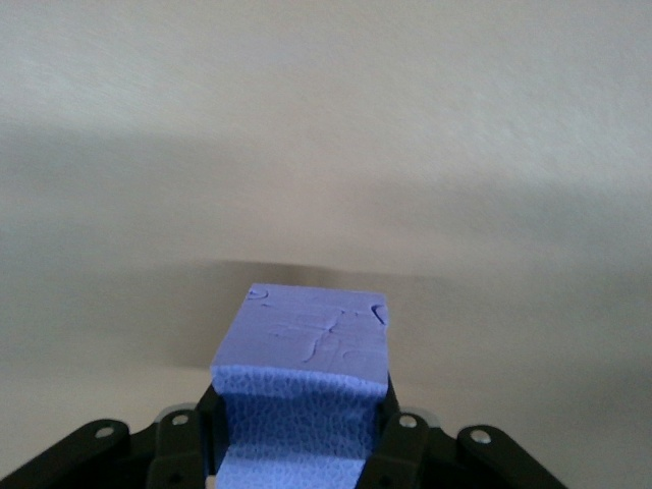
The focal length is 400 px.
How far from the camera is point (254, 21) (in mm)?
196

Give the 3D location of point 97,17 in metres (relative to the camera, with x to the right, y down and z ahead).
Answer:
(-0.115, -0.115, 0.194)

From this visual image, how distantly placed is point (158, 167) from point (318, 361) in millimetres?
148

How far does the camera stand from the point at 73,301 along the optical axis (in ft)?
0.762

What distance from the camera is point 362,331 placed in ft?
0.484

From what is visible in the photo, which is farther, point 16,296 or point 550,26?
point 16,296

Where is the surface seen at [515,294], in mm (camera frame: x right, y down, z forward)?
(113, 28, 238)

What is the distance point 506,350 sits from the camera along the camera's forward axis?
0.248m

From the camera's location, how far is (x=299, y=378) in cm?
12.2

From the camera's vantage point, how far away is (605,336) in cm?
24.7

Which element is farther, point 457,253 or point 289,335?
point 457,253

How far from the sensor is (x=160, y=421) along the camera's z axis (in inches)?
4.54

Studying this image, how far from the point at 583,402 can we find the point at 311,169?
9.22 inches

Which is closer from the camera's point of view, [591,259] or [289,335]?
[289,335]

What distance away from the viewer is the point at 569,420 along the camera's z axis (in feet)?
0.863

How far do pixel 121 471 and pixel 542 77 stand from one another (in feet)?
0.806

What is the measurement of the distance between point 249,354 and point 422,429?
0.058 meters
